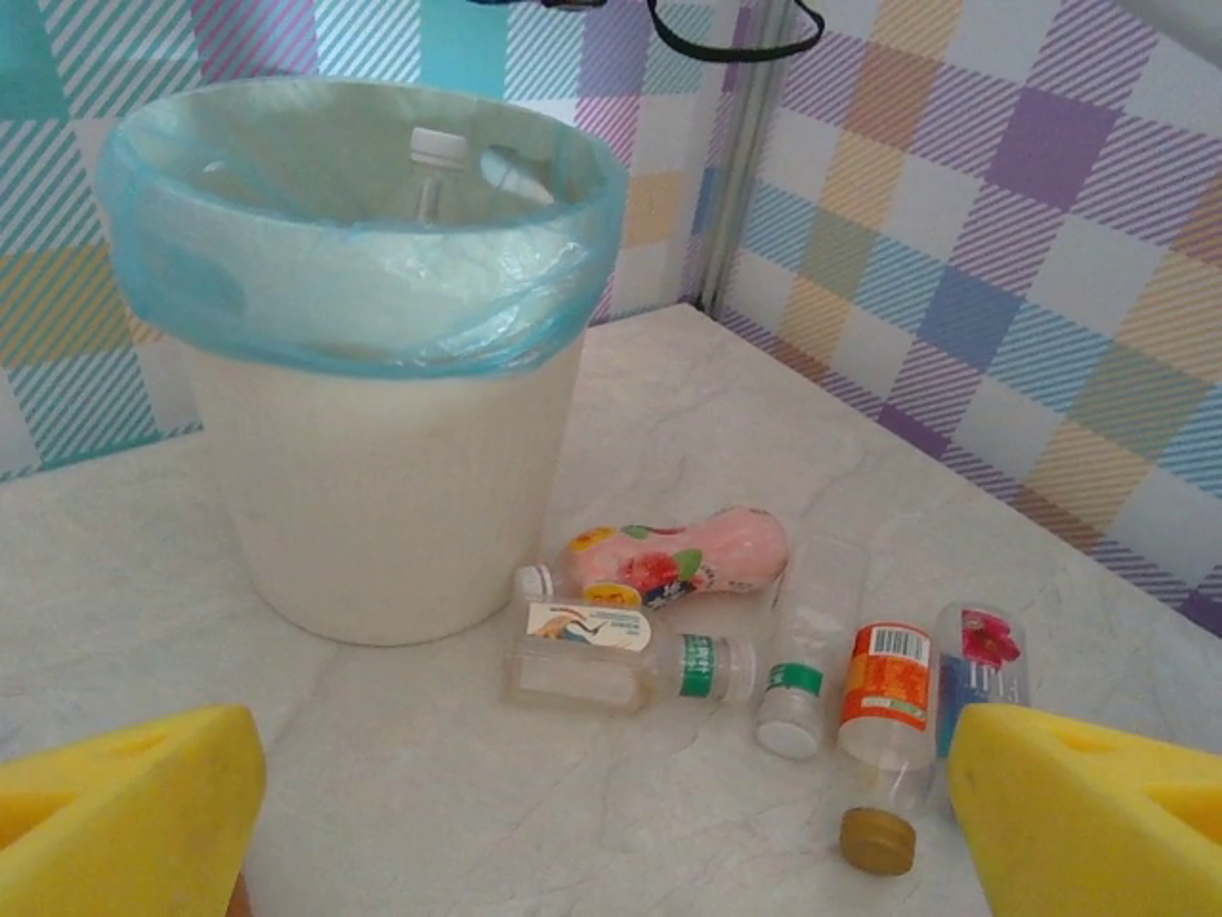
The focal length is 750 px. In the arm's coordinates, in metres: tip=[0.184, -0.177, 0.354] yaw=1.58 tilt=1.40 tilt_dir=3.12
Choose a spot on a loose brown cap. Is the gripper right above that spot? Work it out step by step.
Loose brown cap: at (879, 839)
Where the gripper would land: below the picture
Error right in the picture ≈ 0.197 m
Error up in the picture ≈ 0.152 m
Picture right, in the arm's axes = (cos(yaw), sin(yaw)) = (cos(1.58), sin(1.58)) = (-0.009, 1.000)
Picture up, in the arm's axes = (-sin(yaw), cos(yaw)) = (-1.000, -0.009)
Move = error right * picture right + error up * picture up = 0.197 * (-0.009, 1.000) + 0.152 * (-1.000, -0.009) = (-0.154, 0.196) m
New position = tip + move = (0.184, -0.177) + (-0.154, 0.196) = (0.030, 0.019) m
Length of the move = sqrt((-0.154)^2 + 0.196^2) = 0.249 m
Lined up (within 0.02 m)? 0.249 >= 0.02, so no
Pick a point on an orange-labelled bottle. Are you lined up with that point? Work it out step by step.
Orange-labelled bottle: at (884, 684)
Where the gripper would land: below the picture
Error right in the picture ≈ 0.220 m
Error up in the picture ≈ 0.241 m
Picture right, in the arm's axes = (cos(yaw), sin(yaw)) = (cos(1.58), sin(1.58)) = (-0.009, 1.000)
Picture up, in the arm's axes = (-sin(yaw), cos(yaw)) = (-1.000, -0.009)
Move = error right * picture right + error up * picture up = 0.220 * (-0.009, 1.000) + 0.241 * (-1.000, -0.009) = (-0.243, 0.218) m
New position = tip + move = (0.184, -0.177) + (-0.243, 0.218) = (-0.059, 0.041) m
Length of the move = sqrt((-0.243)^2 + 0.218^2) = 0.326 m
Lined up (within 0.02 m)? 0.326 >= 0.02, so no
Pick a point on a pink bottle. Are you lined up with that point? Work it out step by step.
Pink bottle: at (684, 554)
Where the gripper would land: below the picture
Error right in the picture ≈ 0.100 m
Error up in the picture ≈ 0.338 m
Picture right, in the arm's axes = (cos(yaw), sin(yaw)) = (cos(1.58), sin(1.58)) = (-0.009, 1.000)
Picture up, in the arm's axes = (-sin(yaw), cos(yaw)) = (-1.000, -0.009)
Move = error right * picture right + error up * picture up = 0.100 * (-0.009, 1.000) + 0.338 * (-1.000, -0.009) = (-0.339, 0.097) m
New position = tip + move = (0.184, -0.177) + (-0.339, 0.097) = (-0.155, -0.080) m
Length of the move = sqrt((-0.339)^2 + 0.097^2) = 0.353 m
Lined up (within 0.02 m)? 0.353 >= 0.02, so no
